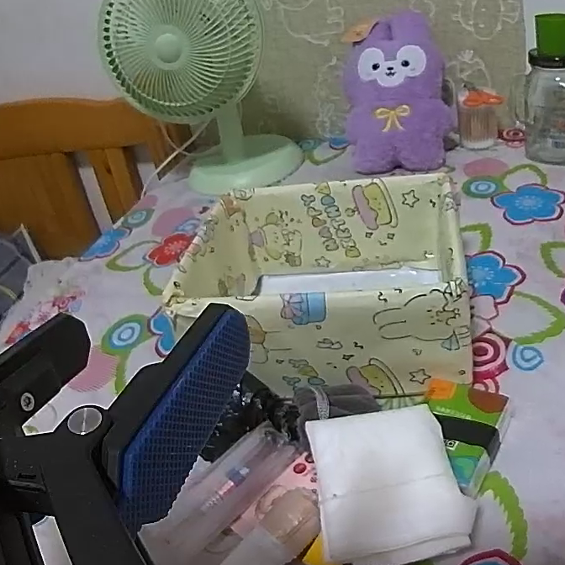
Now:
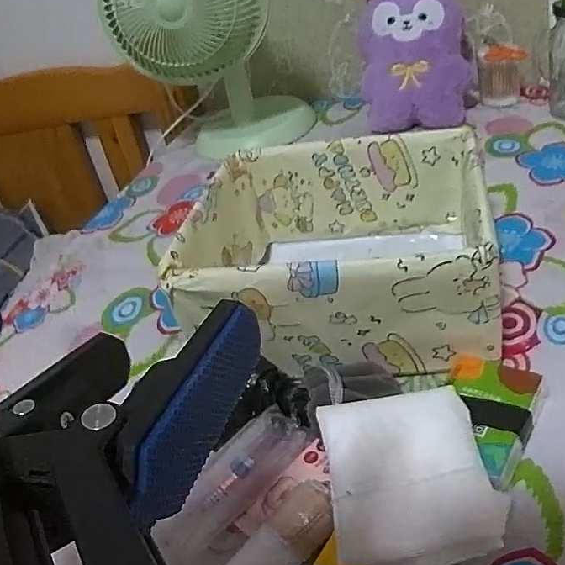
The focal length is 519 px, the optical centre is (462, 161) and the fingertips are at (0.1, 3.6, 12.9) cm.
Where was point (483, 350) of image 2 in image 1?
[455, 374]
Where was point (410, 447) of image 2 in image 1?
[388, 456]
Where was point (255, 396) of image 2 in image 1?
[249, 413]
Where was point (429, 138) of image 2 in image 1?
[408, 182]
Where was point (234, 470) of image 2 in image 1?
[230, 478]
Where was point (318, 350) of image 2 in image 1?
[306, 372]
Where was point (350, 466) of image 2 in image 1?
[334, 471]
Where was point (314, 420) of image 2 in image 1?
[303, 433]
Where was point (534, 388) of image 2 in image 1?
[501, 408]
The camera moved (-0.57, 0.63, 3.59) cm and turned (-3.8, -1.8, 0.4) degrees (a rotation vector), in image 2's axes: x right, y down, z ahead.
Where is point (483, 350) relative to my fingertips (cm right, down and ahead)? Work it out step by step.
In image 1: (455, 374)
Lens distortion: too large to triangulate
Depth by eye ~ 29.3 cm
Right of the camera ~ 1.3 cm
Down from the camera ~ 11.1 cm
From the fingertips = (right, down, depth) - fingertips = (1.3, 11.1, 29.3) - (0.1, 3.6, 12.9) = (1.2, 7.5, 16.4) cm
Would the fingertips close on that exact spot? no
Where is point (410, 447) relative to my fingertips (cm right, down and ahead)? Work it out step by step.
In image 1: (388, 456)
Lens distortion: too large to triangulate
Depth by eye ~ 20.8 cm
Right of the camera ~ -2.3 cm
Down from the camera ~ 12.9 cm
From the fingertips = (right, down, depth) - fingertips = (-2.3, 12.9, 20.8) - (0.1, 3.6, 12.9) = (-2.4, 9.3, 7.9) cm
Would the fingertips close on that exact spot? no
